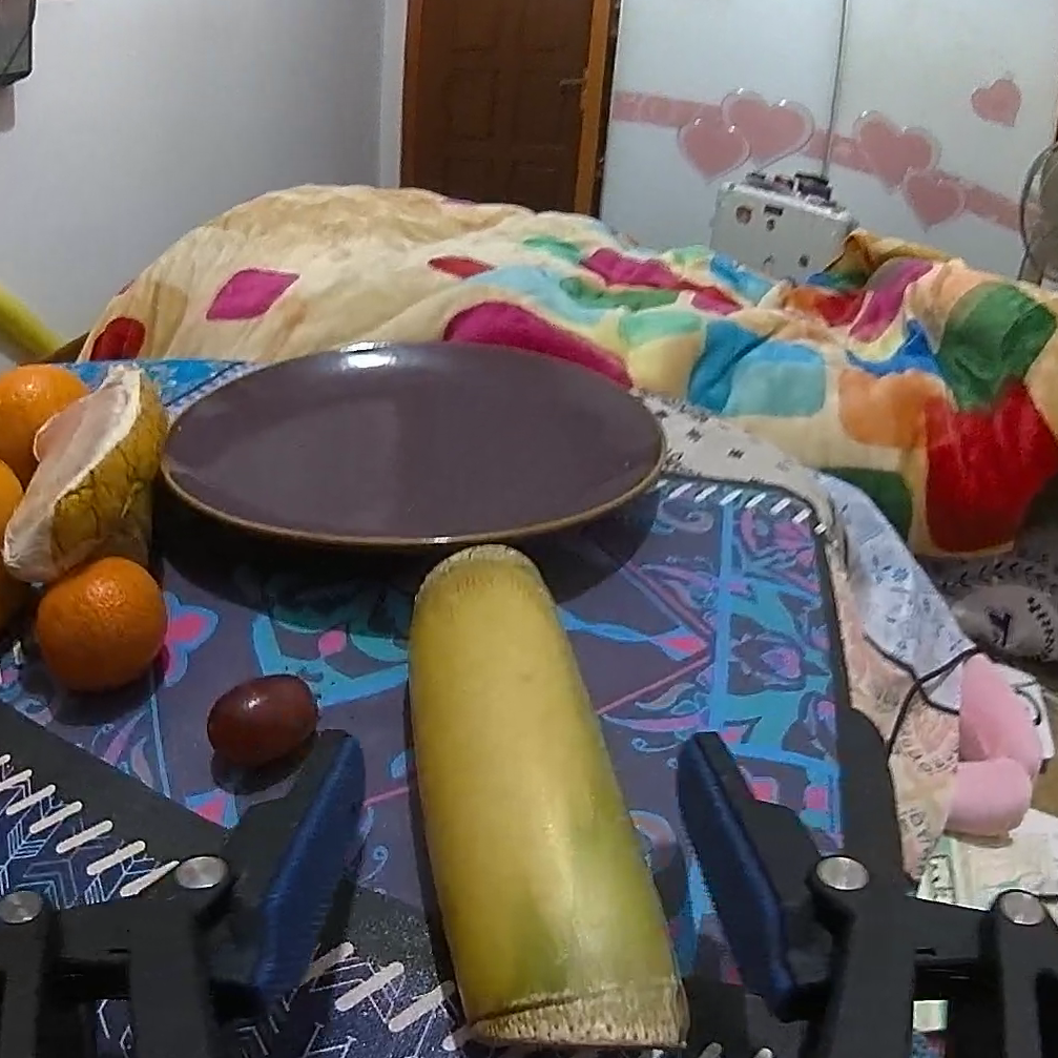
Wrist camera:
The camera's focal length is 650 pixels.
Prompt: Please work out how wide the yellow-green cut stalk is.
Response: approximately 3.5 cm

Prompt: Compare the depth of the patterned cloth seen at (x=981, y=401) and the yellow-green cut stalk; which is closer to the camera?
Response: the yellow-green cut stalk

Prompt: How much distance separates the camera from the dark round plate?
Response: approximately 25.3 cm

